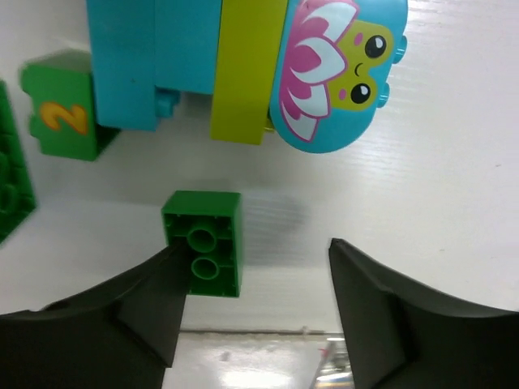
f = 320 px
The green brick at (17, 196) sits 4.5in from the gripper's fingertips.
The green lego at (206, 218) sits 1.1in from the gripper's fingertips.
